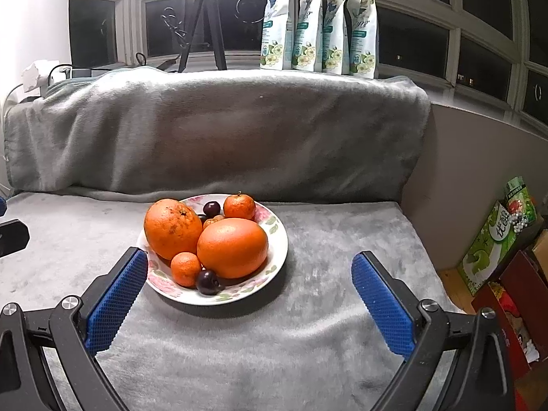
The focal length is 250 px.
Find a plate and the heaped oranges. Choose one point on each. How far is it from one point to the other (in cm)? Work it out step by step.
Plate: at (277, 253), depth ≈ 26.7 cm
Heaped oranges: at (232, 248), depth ≈ 23.3 cm
Difference in the image plane ≈ 5.0 cm
Depth difference = 26.7 - 23.3 = 3.4 cm
Distance = sqrt(difference in the image plane^2 + depth difference^2) = sqrt(5.0^2 + 3.4^2) = 6.0 cm
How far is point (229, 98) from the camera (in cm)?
31.7
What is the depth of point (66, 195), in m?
0.398
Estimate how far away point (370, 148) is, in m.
0.336
